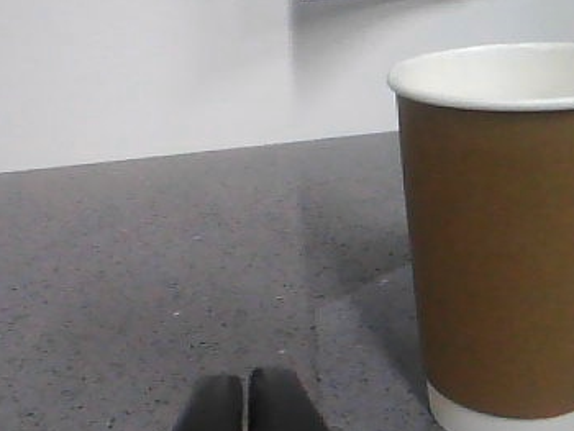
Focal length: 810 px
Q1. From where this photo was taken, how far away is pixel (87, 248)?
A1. 19.2 inches, roughly.

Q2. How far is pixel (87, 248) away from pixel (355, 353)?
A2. Roughly 7.9 inches.

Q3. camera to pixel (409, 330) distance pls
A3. Approximately 15.1 inches.

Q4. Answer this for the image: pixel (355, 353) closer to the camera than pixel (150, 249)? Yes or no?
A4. yes

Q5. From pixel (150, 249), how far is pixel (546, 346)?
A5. Close to 10.7 inches.

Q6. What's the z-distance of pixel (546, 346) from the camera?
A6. It's about 10.6 inches away.

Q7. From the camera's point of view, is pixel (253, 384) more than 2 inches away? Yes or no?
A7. yes

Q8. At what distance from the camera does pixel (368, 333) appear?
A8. I'd estimate 15.0 inches.

